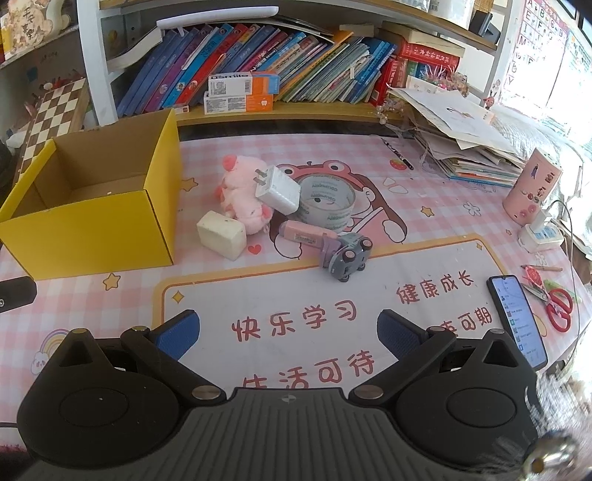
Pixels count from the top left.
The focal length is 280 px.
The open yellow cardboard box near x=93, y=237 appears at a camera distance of 25.2 cm.
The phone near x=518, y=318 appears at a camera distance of 28.0 cm.
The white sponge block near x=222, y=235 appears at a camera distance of 30.3 cm.
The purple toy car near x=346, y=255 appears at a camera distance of 29.3 cm.
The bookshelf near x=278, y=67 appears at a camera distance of 50.6 cm.
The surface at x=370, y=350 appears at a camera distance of 26.7 cm.
